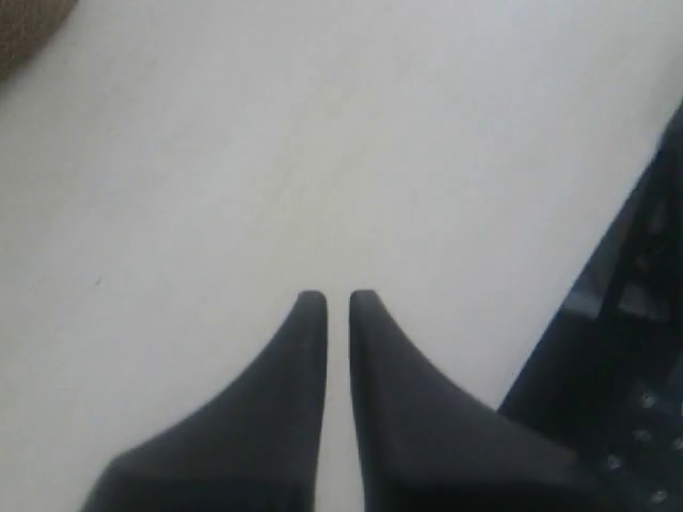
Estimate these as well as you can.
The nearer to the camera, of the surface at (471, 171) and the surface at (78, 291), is the surface at (78, 291).
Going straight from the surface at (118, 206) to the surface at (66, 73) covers twelve centimetres.
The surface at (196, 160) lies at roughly forty-three centimetres from the camera.
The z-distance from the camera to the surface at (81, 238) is forty centimetres.
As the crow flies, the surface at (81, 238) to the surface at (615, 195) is forty-four centimetres.
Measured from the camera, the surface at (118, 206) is forty-one centimetres away.
